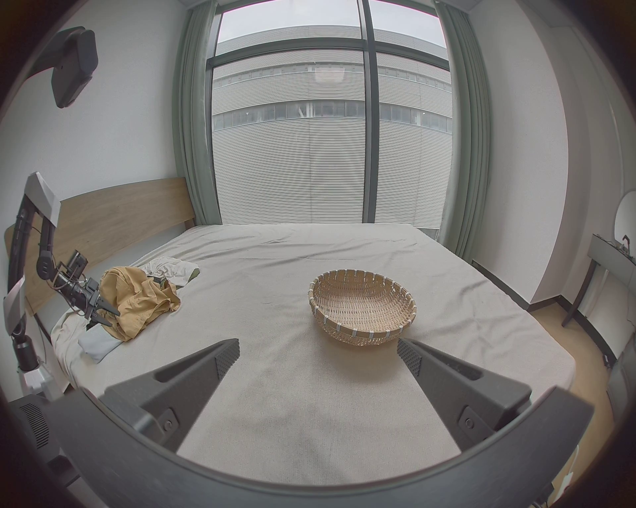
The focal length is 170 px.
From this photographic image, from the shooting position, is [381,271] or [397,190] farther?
[397,190]

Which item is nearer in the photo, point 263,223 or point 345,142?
point 345,142

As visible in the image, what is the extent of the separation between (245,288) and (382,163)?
1322 millimetres

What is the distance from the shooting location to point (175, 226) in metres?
1.221

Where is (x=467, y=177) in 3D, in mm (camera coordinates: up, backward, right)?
(647, -1071, 1263)

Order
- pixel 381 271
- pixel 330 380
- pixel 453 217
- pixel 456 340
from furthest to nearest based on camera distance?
pixel 453 217
pixel 381 271
pixel 456 340
pixel 330 380

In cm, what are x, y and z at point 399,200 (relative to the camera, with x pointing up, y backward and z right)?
(46.0, -133.5, 69.3)

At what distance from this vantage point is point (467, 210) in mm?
1170

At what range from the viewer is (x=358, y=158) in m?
1.312

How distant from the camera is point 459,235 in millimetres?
1272

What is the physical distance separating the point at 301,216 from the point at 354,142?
2.585ft

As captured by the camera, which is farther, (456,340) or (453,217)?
(453,217)

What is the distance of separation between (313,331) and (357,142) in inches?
57.37

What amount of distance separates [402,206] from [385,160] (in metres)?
0.412

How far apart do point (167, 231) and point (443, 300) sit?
5.971ft

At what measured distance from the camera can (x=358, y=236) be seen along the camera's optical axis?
1.065 meters

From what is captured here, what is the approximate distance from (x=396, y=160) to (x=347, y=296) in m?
1.245

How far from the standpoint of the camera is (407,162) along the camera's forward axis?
3.944ft

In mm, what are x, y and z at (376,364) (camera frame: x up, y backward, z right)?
(-230, -312, 124)

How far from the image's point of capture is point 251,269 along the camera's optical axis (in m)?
0.694

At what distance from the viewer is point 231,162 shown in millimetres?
1325

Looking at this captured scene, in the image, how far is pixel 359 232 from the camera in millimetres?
1150

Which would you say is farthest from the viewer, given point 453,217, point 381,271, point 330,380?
point 453,217
